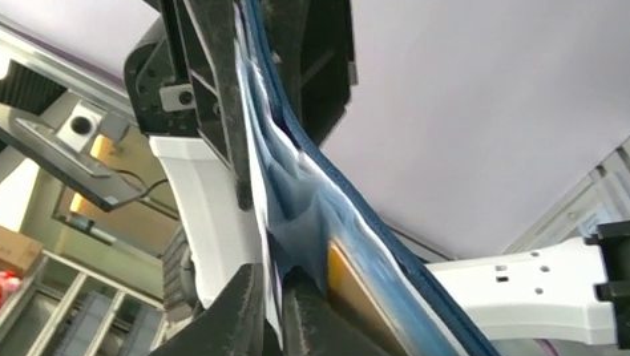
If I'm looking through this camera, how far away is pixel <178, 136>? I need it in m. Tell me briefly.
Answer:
About 0.342 m.
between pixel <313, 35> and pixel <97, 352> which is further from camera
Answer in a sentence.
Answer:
Pixel <97, 352> sits farther back.
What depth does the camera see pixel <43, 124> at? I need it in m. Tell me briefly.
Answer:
About 0.738 m.
